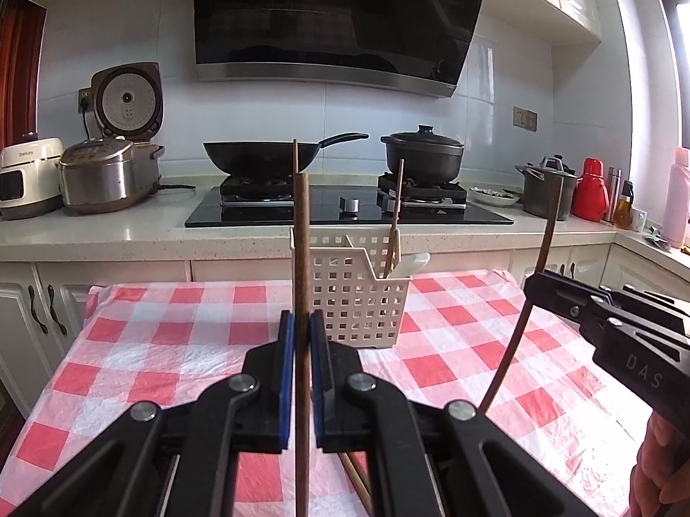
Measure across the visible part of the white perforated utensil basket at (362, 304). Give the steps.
True size ≈ 16.1 cm
Edges: (359, 227), (362, 347)
Apparent size = √((362 − 359)² + (347 − 227)²) = 120 px
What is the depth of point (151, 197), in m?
0.890
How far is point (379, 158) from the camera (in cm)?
113.9
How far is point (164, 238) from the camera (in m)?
0.535
